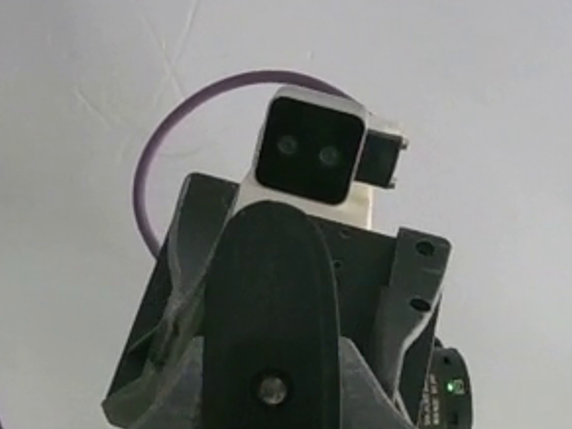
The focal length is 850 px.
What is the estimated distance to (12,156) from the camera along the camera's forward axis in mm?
795

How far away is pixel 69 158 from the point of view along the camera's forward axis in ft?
2.618

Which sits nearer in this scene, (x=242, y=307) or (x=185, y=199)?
(x=242, y=307)

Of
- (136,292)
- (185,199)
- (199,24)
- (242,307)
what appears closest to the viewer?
(242,307)

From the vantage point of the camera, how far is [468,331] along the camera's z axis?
0.886 metres

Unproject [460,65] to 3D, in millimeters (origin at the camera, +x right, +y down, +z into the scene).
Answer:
(159, -134, 778)

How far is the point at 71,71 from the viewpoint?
0.768m

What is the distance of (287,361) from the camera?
0.279 feet

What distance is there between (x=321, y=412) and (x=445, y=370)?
323 millimetres

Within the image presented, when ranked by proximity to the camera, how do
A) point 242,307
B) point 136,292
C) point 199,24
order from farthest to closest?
point 136,292, point 199,24, point 242,307

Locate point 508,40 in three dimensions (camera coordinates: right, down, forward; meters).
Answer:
(0.200, -0.156, 0.770)

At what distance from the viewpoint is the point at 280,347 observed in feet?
0.280

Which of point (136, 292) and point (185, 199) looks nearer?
point (185, 199)

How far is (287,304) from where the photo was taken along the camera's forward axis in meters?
0.087

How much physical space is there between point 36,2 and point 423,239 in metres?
0.531

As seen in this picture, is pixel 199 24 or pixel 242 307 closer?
pixel 242 307

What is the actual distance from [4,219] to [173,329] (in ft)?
2.044

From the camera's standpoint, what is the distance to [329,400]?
3.35 inches

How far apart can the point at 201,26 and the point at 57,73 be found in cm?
13.7

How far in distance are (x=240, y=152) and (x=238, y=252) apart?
2.358 ft

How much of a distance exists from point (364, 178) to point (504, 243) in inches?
20.45

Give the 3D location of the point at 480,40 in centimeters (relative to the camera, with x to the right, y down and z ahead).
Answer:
(17.5, -15.6, 77.0)

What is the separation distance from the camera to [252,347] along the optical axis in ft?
0.280
